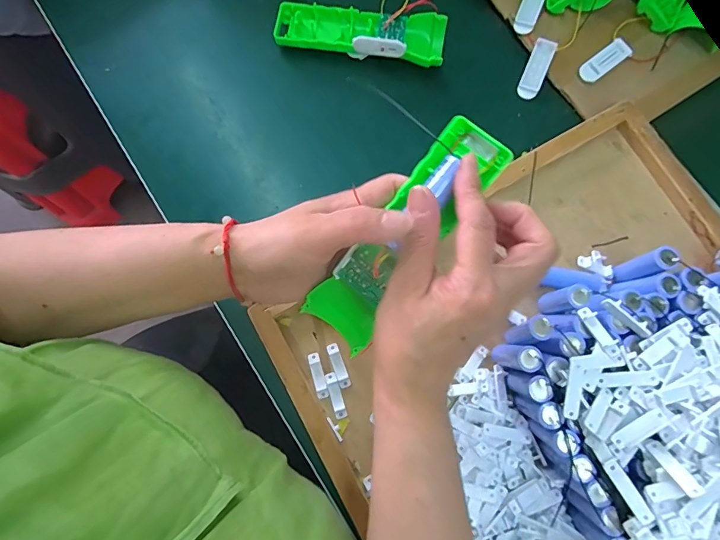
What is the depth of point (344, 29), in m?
0.406
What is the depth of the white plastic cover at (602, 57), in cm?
41.9
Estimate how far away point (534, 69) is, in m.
0.420
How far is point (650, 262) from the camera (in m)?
0.338
